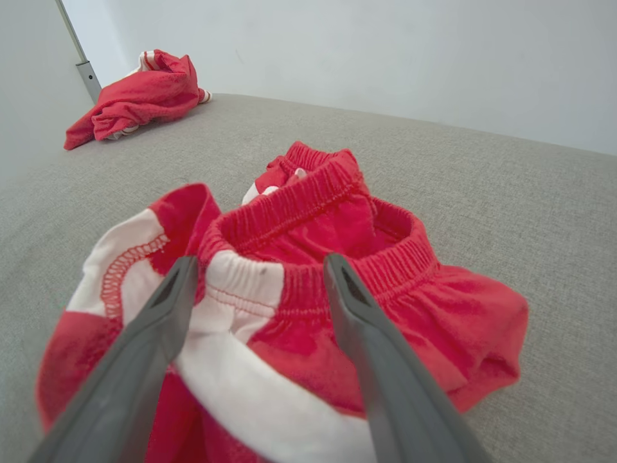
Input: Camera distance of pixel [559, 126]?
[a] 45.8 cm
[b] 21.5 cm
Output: [a] 45.8 cm
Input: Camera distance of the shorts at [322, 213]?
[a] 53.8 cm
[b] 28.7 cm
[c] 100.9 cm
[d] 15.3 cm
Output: [d] 15.3 cm
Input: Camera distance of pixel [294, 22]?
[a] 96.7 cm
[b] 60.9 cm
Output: [b] 60.9 cm
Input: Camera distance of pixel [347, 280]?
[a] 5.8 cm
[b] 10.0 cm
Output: [b] 10.0 cm
